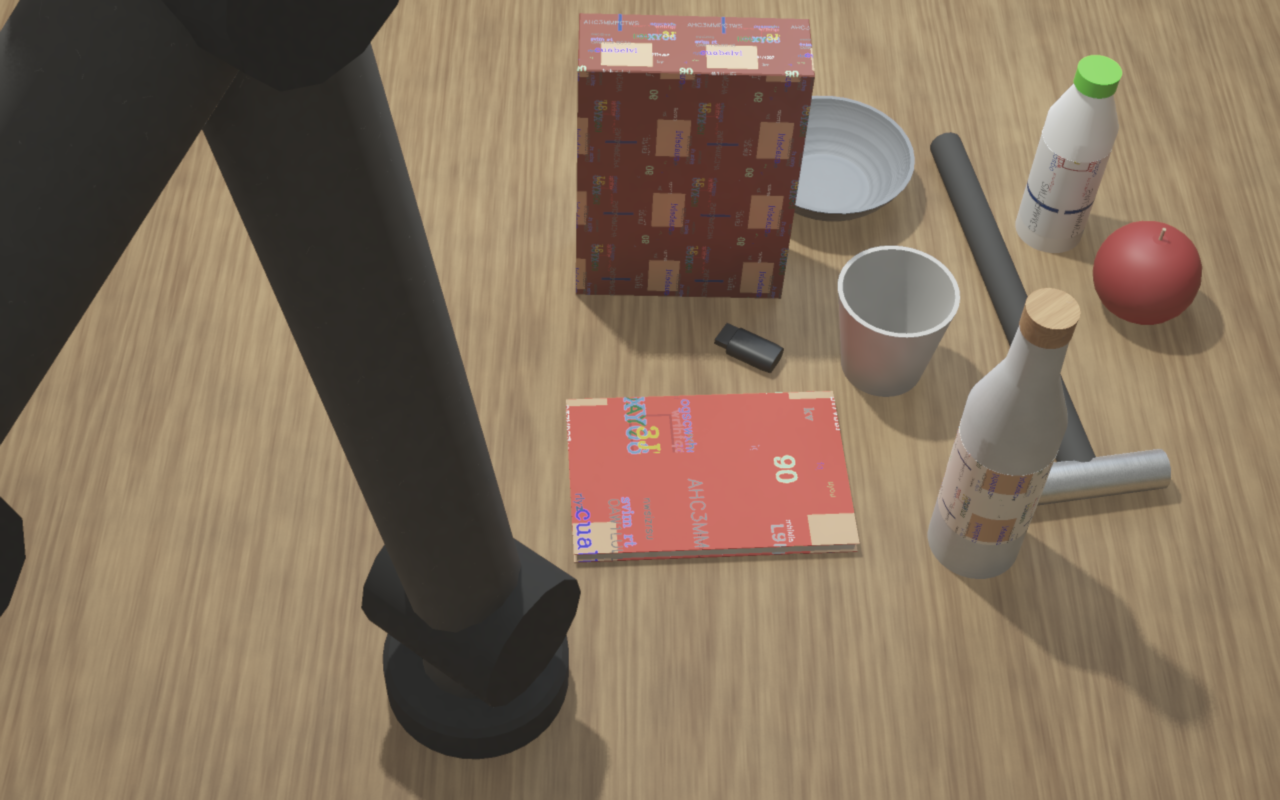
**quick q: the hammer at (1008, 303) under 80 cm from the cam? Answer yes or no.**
no

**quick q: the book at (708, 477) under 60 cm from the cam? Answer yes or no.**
no

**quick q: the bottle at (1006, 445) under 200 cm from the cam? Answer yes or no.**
yes

